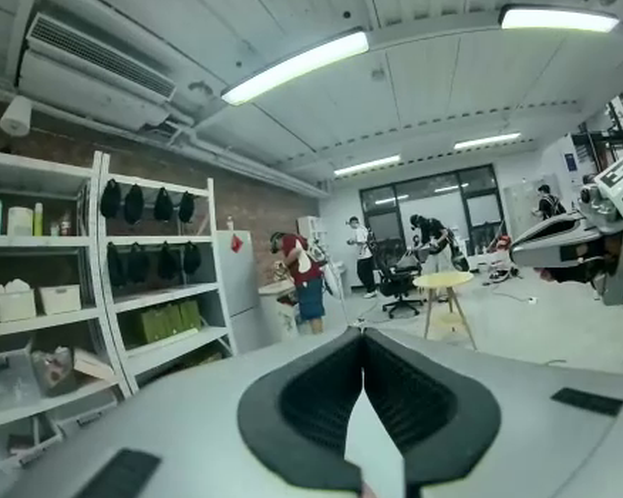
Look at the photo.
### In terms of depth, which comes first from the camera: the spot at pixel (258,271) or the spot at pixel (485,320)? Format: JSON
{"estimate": "spot at pixel (485,320)"}

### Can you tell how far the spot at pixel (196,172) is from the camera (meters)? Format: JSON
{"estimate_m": 2.61}

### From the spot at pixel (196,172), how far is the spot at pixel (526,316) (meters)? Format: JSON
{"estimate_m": 4.40}

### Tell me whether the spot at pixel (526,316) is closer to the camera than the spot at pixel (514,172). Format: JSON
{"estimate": true}

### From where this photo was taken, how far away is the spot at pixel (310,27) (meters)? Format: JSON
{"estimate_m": 1.20}

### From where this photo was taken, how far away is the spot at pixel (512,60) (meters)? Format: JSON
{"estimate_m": 1.13}

